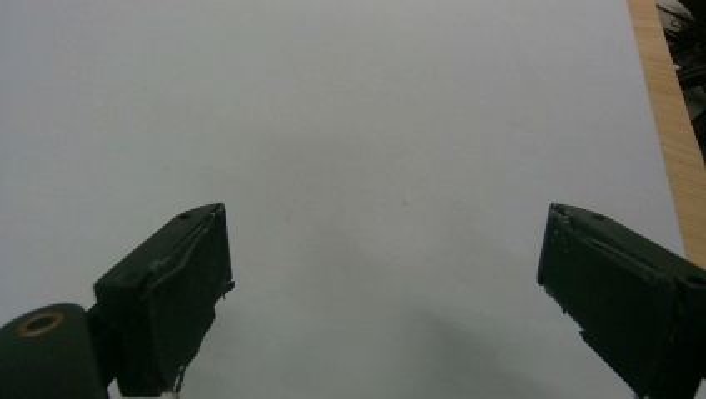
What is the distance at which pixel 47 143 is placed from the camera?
0.16m

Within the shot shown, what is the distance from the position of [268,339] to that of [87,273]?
71mm

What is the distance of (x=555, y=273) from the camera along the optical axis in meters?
0.09

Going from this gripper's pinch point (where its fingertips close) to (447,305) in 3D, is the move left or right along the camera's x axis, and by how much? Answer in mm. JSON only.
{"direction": "right", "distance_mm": 25}

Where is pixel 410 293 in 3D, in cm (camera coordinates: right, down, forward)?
(2.1, 3.4, 13.2)

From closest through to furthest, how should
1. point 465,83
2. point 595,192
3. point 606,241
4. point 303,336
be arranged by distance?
point 606,241, point 303,336, point 595,192, point 465,83

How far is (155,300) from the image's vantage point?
0.06 meters

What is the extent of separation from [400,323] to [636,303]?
0.07 meters

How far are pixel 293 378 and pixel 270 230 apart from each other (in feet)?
0.18

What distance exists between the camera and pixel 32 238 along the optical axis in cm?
13.5

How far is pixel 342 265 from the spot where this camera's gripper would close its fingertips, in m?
0.03

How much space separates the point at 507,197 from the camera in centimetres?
15.7

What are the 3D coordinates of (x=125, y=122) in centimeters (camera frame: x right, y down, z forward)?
(-10.5, -3.6, 16.7)

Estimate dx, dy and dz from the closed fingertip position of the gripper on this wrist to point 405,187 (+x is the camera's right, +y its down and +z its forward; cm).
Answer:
(1.4, -1.2, 4.4)

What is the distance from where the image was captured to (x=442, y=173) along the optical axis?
16.1 cm

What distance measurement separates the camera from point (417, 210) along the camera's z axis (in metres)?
0.15

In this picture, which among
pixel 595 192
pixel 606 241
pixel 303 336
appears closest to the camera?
pixel 606 241

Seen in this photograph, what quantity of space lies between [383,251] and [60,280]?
0.12 meters

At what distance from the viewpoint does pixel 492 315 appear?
13.0cm

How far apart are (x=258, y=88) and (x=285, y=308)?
113 mm

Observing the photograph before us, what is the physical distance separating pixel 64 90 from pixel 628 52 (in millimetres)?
314

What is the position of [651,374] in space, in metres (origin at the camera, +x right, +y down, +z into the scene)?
(0.052, 0.031, 0.063)

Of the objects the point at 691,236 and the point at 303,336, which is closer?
the point at 303,336

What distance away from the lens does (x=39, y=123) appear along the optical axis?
0.538 ft

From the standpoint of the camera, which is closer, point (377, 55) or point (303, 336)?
point (303, 336)

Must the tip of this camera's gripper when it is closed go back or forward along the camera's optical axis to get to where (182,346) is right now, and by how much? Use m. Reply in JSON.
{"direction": "back", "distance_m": 0.043}

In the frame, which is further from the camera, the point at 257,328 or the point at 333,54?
the point at 333,54
